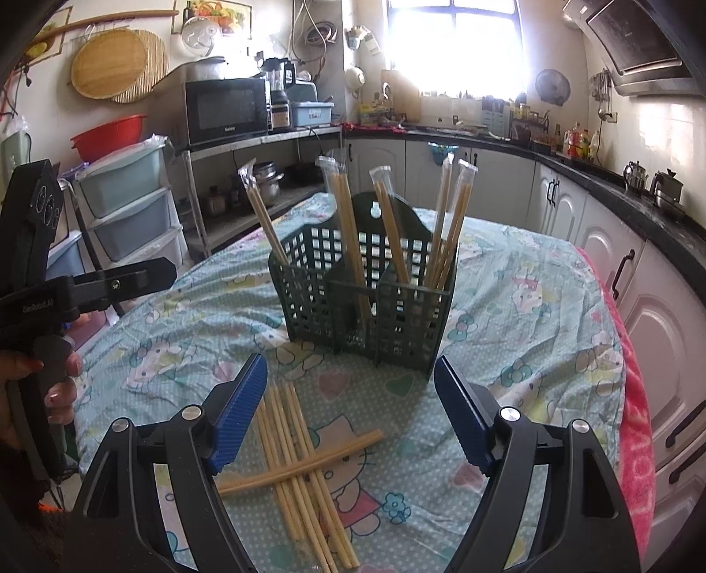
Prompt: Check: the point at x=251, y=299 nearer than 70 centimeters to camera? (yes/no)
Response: Yes.

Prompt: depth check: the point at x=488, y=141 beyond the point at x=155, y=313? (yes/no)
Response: Yes.

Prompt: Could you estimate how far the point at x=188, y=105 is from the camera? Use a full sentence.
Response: Seen from the camera, the point at x=188, y=105 lies at a depth of 64.9 centimeters.

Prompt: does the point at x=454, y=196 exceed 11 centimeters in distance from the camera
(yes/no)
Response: Yes.

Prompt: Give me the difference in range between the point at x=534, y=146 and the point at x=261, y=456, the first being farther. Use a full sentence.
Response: With the point at x=261, y=456 set to zero depth, the point at x=534, y=146 sits at 108.7 centimeters.

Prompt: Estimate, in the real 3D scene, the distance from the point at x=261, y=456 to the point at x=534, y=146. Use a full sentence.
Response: The segment joining the point at x=261, y=456 and the point at x=534, y=146 has a length of 200.3 centimeters.

